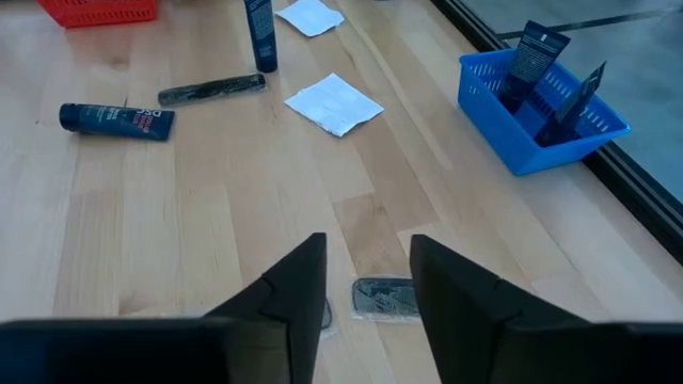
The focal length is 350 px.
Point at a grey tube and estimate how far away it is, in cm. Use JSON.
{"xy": [117, 122], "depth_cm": 35.9}
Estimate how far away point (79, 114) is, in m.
0.35
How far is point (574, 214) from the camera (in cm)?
34.3
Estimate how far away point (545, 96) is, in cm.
41.2
